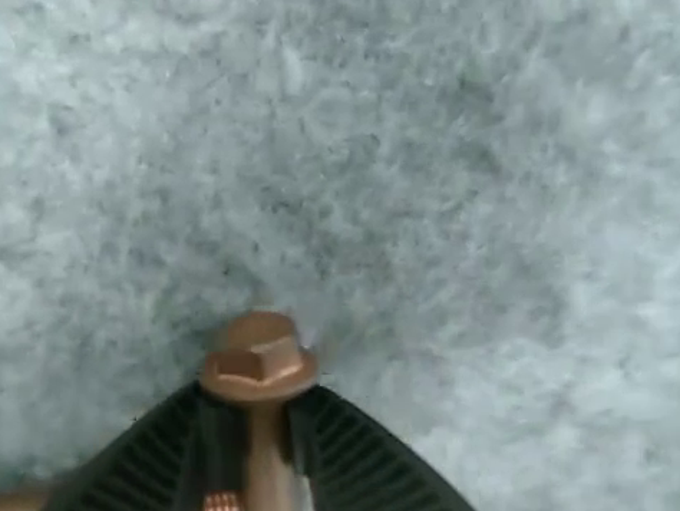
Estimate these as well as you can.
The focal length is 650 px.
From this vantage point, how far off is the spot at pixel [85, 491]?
8.9 cm
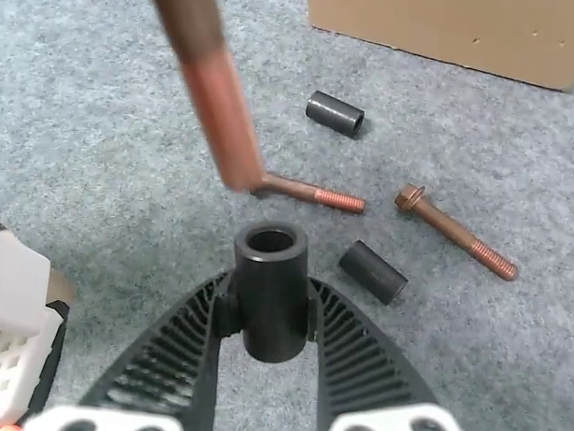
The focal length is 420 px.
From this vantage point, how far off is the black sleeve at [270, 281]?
10.9 cm
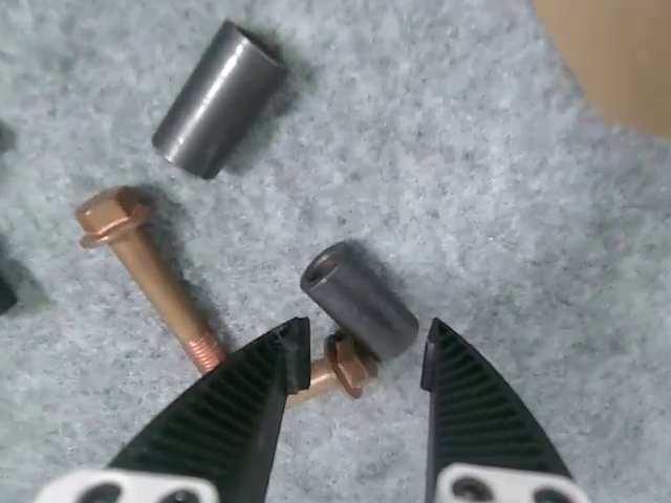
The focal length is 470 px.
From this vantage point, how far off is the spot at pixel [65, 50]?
11.7 cm
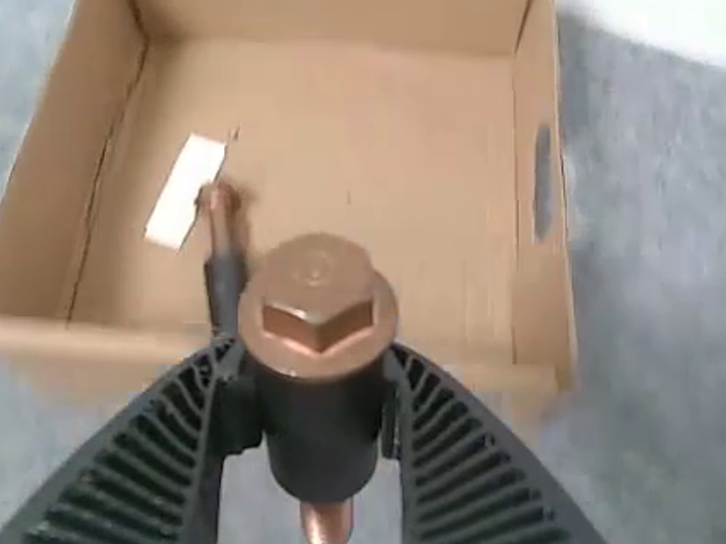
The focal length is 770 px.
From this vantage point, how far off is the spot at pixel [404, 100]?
36.3 cm
